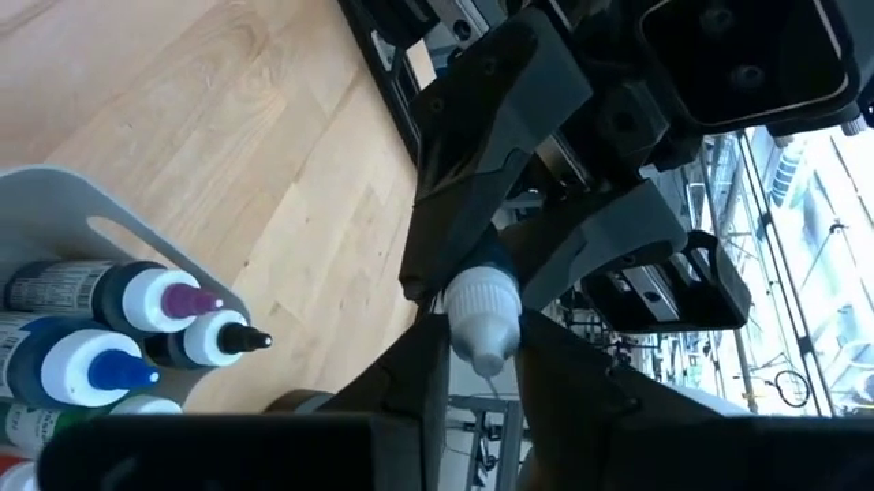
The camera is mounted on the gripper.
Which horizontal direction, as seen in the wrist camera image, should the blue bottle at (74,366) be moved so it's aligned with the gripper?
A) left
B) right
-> B
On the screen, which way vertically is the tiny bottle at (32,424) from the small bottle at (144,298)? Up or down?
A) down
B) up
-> A
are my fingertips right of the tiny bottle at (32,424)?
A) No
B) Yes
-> B
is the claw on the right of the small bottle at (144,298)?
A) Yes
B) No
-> A
